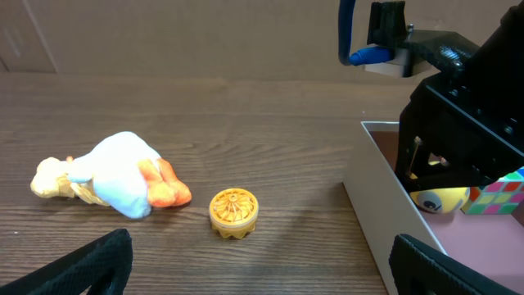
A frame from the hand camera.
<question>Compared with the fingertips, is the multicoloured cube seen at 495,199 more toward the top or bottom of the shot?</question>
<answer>top</answer>
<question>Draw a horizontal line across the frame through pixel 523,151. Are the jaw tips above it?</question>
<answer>nope</answer>
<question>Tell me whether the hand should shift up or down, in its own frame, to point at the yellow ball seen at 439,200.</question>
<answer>down</answer>
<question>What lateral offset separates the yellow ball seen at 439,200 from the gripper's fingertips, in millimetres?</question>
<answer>right 185 millimetres</answer>
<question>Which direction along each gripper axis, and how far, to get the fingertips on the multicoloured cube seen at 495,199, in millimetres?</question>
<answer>right 259 millimetres, down 107 millimetres and forward 168 millimetres</answer>
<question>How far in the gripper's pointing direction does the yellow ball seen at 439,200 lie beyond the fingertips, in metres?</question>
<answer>approximately 0.15 metres</answer>
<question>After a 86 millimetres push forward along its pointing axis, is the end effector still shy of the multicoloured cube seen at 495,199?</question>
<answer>yep</answer>
